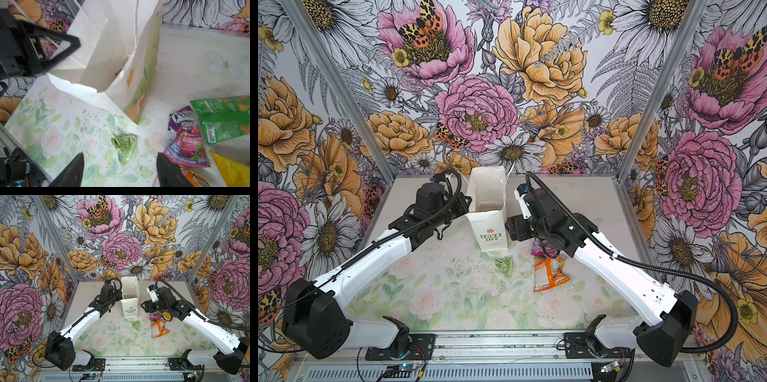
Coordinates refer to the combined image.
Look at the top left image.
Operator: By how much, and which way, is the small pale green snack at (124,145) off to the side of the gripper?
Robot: right 0.6in
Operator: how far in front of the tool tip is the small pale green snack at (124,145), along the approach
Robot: 6.2in
